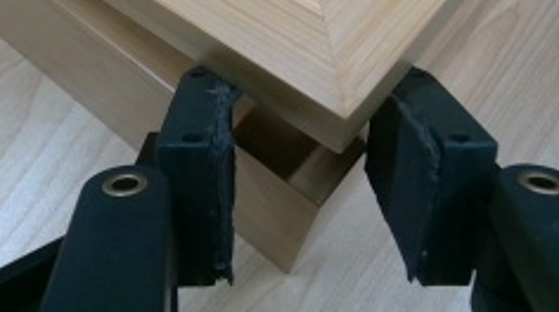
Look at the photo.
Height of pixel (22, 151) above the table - 0.000 meters
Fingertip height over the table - 0.074 meters
